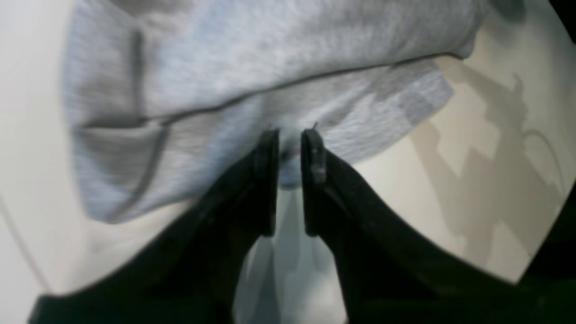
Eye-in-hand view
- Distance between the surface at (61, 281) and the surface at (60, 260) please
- Looks like 1.1 centimetres.
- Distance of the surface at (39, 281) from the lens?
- I'd estimate 12.4 centimetres.
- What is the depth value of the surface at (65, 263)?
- Roughly 12.8 centimetres from the viewpoint.
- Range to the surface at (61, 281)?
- 12.7 centimetres or so.
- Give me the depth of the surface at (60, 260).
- Estimated at 12.8 centimetres.
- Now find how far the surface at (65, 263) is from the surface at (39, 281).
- Approximately 1.4 centimetres.
